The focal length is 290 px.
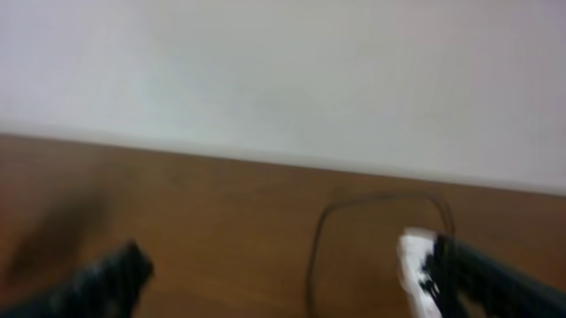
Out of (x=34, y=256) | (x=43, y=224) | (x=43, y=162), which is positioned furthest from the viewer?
(x=43, y=162)

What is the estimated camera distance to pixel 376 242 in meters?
0.46

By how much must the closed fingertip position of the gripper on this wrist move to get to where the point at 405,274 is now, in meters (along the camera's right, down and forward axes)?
(0.169, 0.123, 0.290)

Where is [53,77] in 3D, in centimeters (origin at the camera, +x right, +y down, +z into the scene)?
(-52.4, -18.5, 65.6)

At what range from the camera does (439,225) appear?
0.48m

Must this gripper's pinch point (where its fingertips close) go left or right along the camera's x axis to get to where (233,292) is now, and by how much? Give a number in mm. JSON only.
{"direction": "left", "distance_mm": 63}

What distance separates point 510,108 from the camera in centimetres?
53.4

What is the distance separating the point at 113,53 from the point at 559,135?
0.91m

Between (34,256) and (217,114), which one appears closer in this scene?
(34,256)

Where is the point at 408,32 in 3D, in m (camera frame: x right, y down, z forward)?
(0.224, -0.220, 0.500)

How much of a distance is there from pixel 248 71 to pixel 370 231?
379 mm

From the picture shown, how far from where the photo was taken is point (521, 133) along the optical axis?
0.55 meters

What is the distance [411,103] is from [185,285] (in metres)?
0.51

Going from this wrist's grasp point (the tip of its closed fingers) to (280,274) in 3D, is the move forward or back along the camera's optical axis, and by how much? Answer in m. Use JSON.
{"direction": "forward", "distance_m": 0.313}

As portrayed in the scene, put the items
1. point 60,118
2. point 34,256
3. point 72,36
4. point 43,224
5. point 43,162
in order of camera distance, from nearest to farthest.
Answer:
point 34,256 < point 43,224 < point 72,36 < point 43,162 < point 60,118

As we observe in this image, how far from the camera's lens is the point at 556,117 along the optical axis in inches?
20.85

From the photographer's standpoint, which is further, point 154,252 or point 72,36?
point 72,36

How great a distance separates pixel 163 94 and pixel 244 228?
35.8 cm

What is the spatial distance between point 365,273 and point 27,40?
0.82 m

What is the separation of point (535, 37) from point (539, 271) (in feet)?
1.23

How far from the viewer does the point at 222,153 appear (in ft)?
2.25

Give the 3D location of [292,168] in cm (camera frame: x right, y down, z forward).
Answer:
(2.7, 2.4, 64.0)

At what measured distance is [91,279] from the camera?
0.07m

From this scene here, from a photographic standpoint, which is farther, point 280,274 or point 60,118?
point 60,118

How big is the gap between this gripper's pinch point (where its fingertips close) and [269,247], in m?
0.37

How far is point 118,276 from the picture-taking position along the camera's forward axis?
7.6 cm

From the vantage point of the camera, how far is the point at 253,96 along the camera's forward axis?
0.60m
